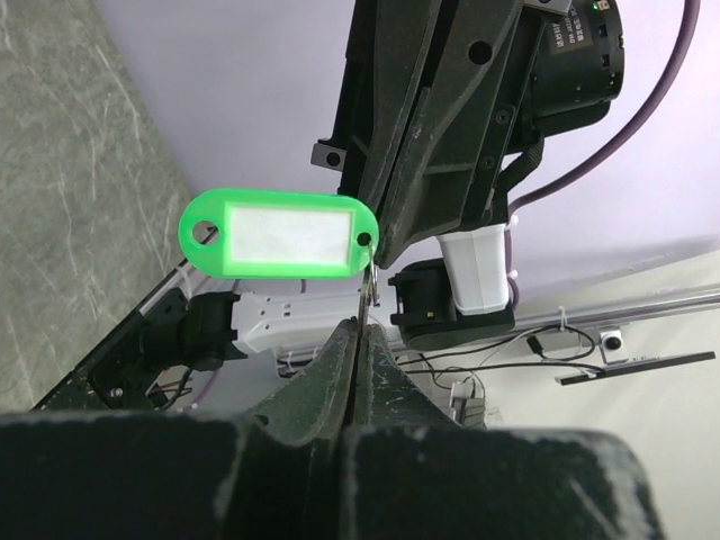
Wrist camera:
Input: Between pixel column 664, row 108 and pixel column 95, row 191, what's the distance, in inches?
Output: My estimate is 32.1 in.
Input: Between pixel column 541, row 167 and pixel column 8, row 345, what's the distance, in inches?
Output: My estimate is 29.1 in.
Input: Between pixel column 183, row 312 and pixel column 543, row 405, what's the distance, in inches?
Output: My estimate is 34.6 in.
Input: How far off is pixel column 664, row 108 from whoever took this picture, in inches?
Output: I'd say 28.1 in.
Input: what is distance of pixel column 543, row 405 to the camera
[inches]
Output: 45.7 in, roughly.
